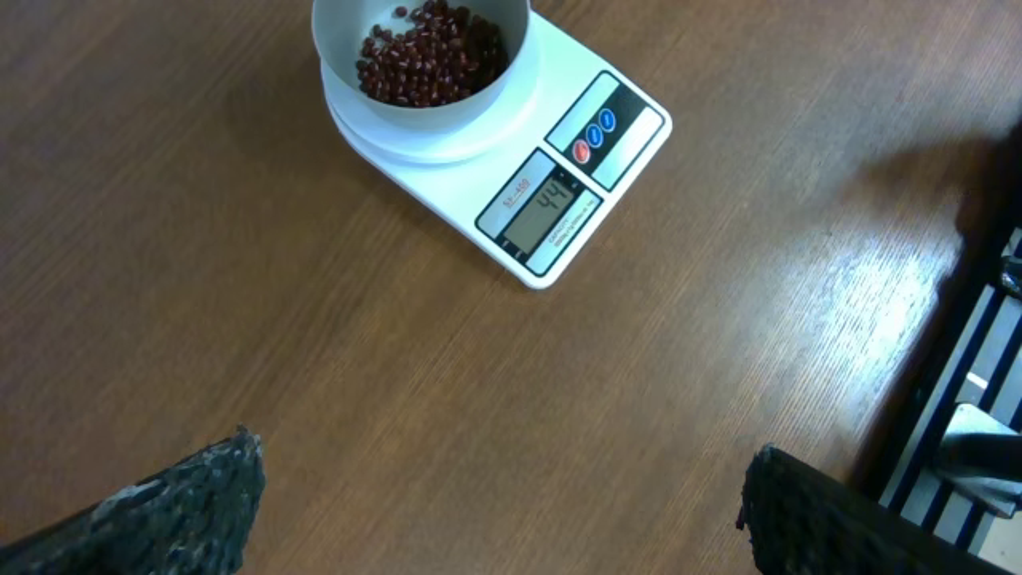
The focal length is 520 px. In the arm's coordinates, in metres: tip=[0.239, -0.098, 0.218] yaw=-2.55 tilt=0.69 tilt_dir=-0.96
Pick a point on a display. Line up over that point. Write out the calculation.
Display: pixel (530, 226)
Spot straight below the gripper: (514, 428)
Gap right in the picture ~ 0.009 m
Gap up in the picture ~ 0.125 m
Picture right, in the arm's axes = (cos(yaw), sin(yaw)) = (cos(-2.55), sin(-2.55)) = (-0.830, -0.558)
Picture up, in the arm's axes = (-sin(yaw), cos(yaw)) = (0.558, -0.830)
Move = gap right * picture right + gap up * picture up = 0.009 * (-0.830, -0.558) + 0.125 * (0.558, -0.830) = (0.062, -0.109) m
Target = tip + move = (0.239, -0.098) + (0.062, -0.109) = (0.301, -0.207) m
Distance to move = sqrt(0.062**2 + (-0.109)**2) = 0.125 m
Lined up before moving (within 0.02 m)? 0.125 >= 0.02, so no
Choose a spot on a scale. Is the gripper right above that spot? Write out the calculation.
Scale: pixel (522, 176)
Spot straight below the gripper: (514, 428)
Gap right in the picture ~ 0.004 m
Gap up in the picture ~ 0.156 m
Picture right, in the arm's axes = (cos(yaw), sin(yaw)) = (cos(-2.55), sin(-2.55)) = (-0.830, -0.558)
Picture up, in the arm's axes = (-sin(yaw), cos(yaw)) = (0.558, -0.830)
Move = gap right * picture right + gap up * picture up = 0.004 * (-0.830, -0.558) + 0.156 * (0.558, -0.830) = (0.084, -0.132) m
Target = tip + move = (0.239, -0.098) + (0.084, -0.132) = (0.323, -0.230) m
Distance to move = sqrt(0.084**2 + (-0.132)**2) = 0.156 m
Lined up (within 0.02 m)? 0.156 >= 0.02, so no
